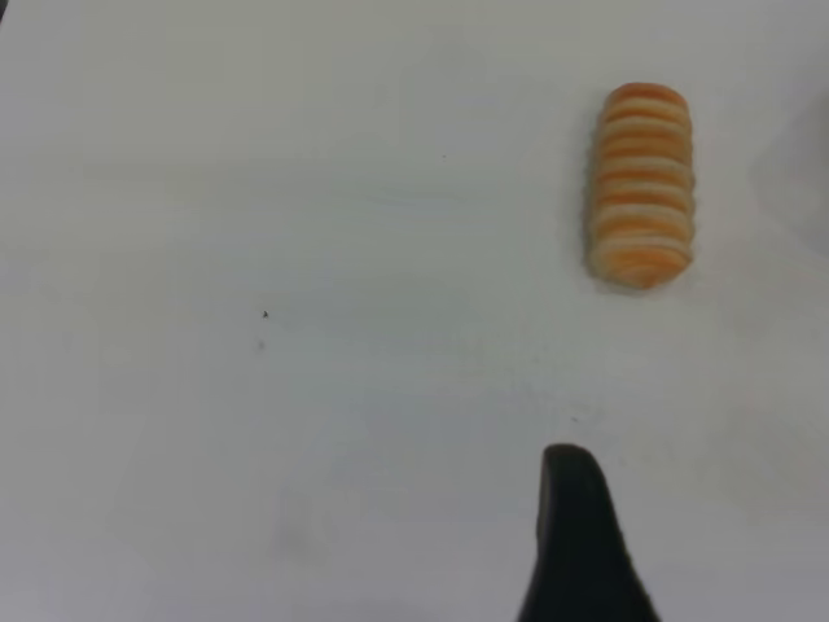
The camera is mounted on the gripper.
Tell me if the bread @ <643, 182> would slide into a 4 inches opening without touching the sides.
Yes.
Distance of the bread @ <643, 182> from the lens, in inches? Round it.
It's 19 inches away.
